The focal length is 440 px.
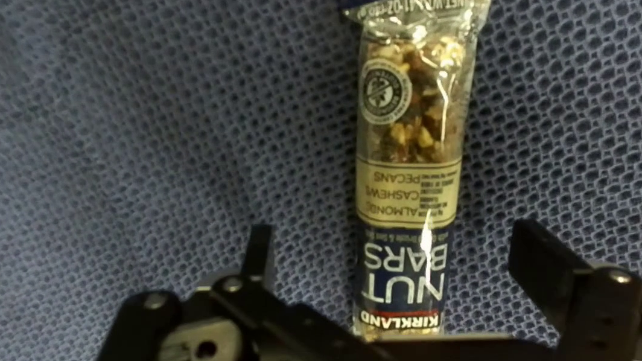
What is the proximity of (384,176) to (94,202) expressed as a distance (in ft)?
0.394

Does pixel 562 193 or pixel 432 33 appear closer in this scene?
pixel 432 33

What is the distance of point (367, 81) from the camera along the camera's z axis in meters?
0.147

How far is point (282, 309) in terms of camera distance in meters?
0.097

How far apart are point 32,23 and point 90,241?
0.089 metres

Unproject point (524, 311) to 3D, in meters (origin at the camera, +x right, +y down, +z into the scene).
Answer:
(0.085, 0.055, 0.186)

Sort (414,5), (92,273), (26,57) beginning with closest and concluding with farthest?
(414,5) < (26,57) < (92,273)

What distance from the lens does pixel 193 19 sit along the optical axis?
153 millimetres

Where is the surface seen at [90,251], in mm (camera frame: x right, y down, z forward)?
(-101, 31, 189)

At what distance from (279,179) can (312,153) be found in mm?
17

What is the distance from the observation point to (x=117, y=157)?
0.567ft

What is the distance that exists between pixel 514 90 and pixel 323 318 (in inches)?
4.36

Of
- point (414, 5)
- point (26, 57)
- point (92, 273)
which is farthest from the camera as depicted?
point (92, 273)

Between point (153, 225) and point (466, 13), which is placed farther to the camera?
point (153, 225)

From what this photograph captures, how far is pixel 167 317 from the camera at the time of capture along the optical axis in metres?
0.099

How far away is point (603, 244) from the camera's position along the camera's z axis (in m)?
0.172

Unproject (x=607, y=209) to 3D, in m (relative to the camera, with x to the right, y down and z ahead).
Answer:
(0.108, 0.011, 0.169)

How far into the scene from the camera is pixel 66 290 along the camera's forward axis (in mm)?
197

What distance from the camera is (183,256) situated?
18.7 centimetres

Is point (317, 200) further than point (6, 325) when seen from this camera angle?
No

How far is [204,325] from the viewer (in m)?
0.101

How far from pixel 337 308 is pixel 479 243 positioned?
0.066 m

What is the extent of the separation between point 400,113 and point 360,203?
37 mm
